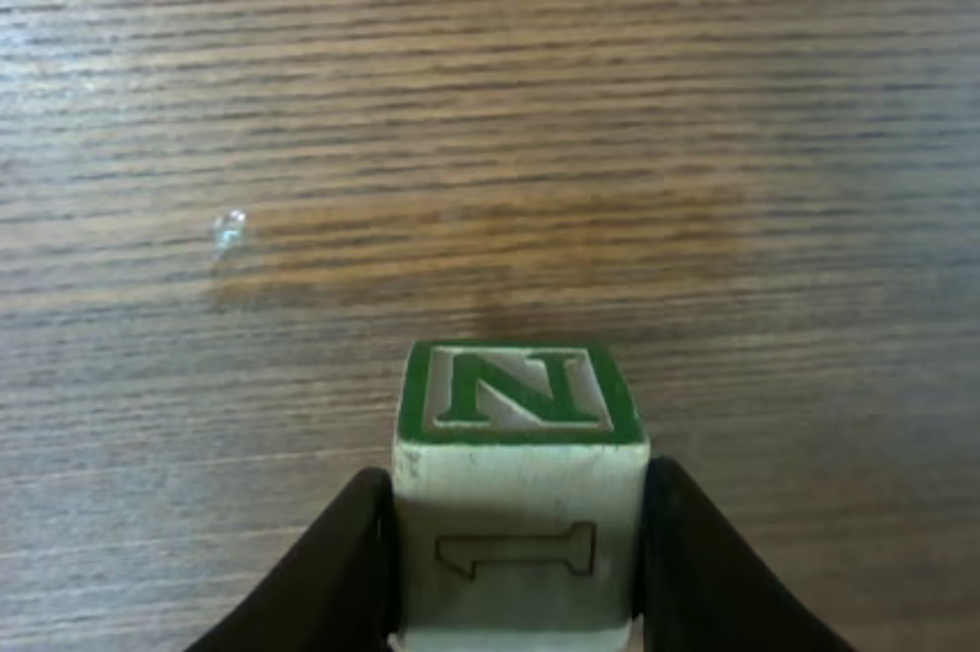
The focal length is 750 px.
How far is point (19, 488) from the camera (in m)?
0.131
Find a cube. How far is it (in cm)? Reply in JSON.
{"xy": [520, 460], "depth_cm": 8.6}
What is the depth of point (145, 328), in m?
0.127
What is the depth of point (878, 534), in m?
0.146
